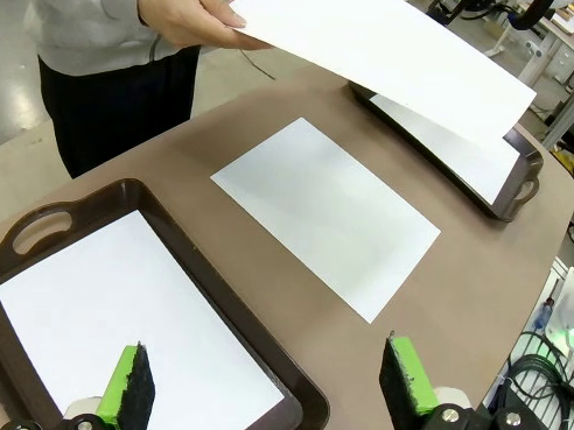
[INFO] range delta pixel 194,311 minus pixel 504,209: -0.23m.
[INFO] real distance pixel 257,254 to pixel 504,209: 0.47m.
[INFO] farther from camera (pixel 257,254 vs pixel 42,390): Pixel 257,254.
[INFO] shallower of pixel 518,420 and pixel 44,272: Pixel 518,420.
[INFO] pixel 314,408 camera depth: 0.43m.
